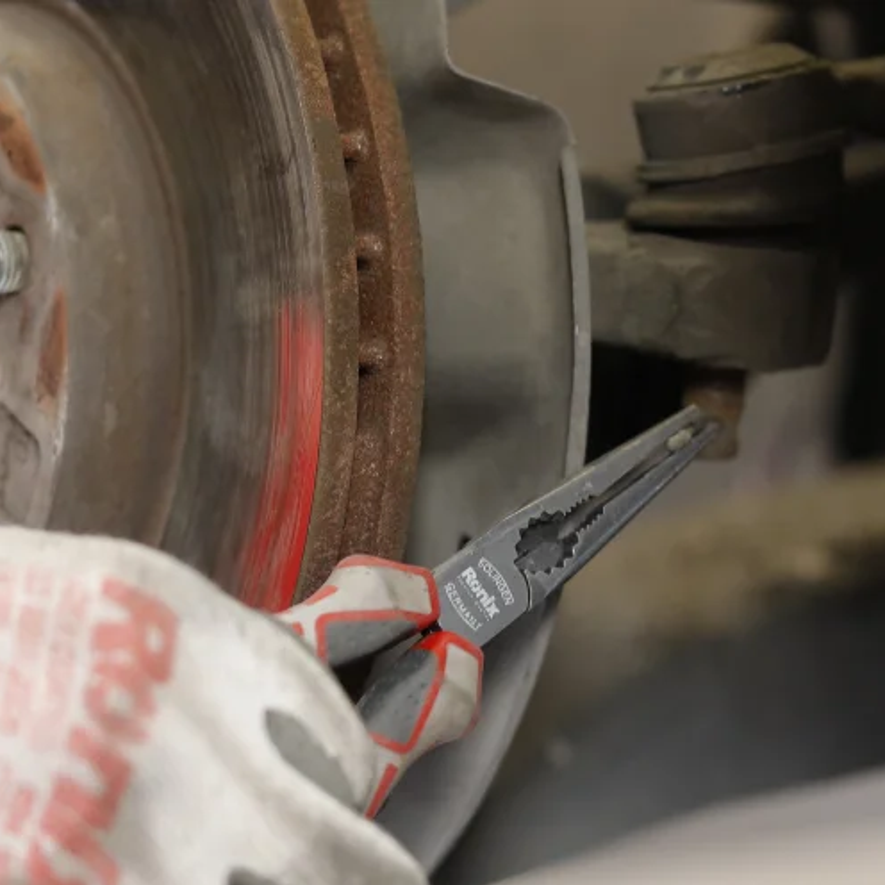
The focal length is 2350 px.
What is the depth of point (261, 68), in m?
0.44
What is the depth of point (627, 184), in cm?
49.7
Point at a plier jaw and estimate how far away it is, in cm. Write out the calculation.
Location: (562, 529)
Edges: (441, 625), (712, 418)
Size in pixels = √((712 - 441)² + (625 - 418)²) = 341 px
True size ≈ 6.6 cm
Depth = focal length · true size / size in pixels = 2350 · 6.6 / 341 = 45.5 cm
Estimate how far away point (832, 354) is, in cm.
48.5
